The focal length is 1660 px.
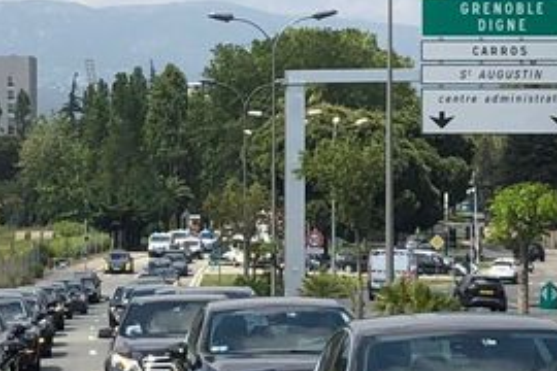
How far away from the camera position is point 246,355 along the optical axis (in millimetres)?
15365

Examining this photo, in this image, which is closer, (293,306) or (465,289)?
(293,306)

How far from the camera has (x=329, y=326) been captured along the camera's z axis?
53.0 ft

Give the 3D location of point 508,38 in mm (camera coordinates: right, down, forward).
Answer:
(4956, -3178, 36435)

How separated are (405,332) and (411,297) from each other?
24617mm

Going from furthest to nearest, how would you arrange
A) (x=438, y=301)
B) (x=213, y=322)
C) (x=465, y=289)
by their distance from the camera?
(x=465, y=289) > (x=438, y=301) > (x=213, y=322)

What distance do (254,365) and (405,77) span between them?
936 inches

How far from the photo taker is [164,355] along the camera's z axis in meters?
20.8

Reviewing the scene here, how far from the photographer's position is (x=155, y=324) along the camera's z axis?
73.3 feet

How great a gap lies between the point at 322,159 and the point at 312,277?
16.9 ft

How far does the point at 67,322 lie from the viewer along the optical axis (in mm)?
59959

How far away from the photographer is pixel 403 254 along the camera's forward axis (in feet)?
245

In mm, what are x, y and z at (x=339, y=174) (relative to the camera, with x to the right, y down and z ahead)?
(2138, -395, 58867)

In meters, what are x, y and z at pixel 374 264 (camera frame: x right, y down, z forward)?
(4.32, 3.59, 75.26)

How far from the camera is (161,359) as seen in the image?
20908 mm

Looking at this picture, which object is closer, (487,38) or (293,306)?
(293,306)

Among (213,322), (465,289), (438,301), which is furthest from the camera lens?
(465,289)

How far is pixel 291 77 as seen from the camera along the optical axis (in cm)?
4407

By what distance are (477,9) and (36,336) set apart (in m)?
12.6

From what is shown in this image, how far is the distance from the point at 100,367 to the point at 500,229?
27.5 metres

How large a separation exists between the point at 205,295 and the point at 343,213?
37.7m

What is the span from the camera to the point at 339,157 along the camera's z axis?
194 feet

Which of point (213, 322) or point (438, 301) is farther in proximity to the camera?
point (438, 301)
